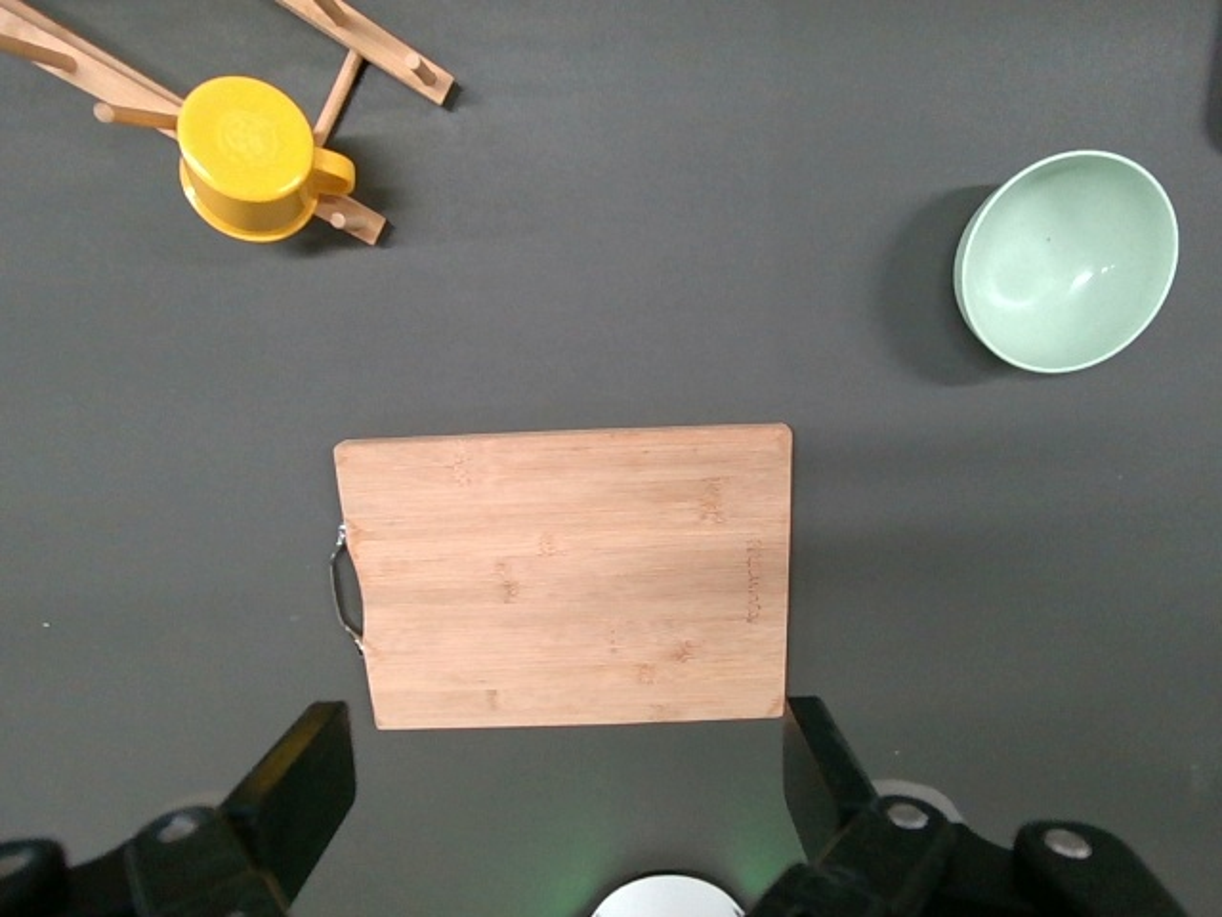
Suppose the fingers open to 200 mm. Is the wooden cutting board seen at (x=562, y=574) too wide to slip between them? Write 1 for yes and 0 for no.
Answer: 1
Given that the wooden cutting board seen at (x=562, y=574) won't move, must the mint-green bowl seen at (x=1066, y=260) go left or right to reach it?
Answer: left
Say whether the wooden cutting board seen at (x=562, y=574) appears up or down from the mint-green bowl seen at (x=1066, y=260) in the image.
Answer: down
